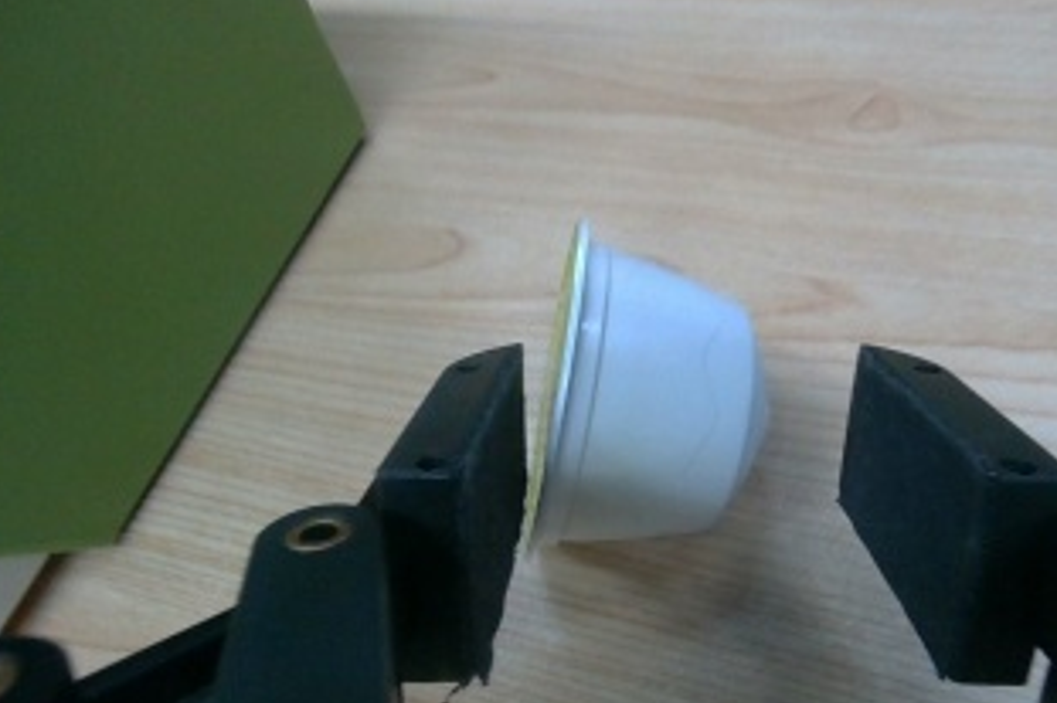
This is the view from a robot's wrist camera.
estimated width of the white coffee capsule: 2.8 centimetres
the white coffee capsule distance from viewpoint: 8.8 centimetres
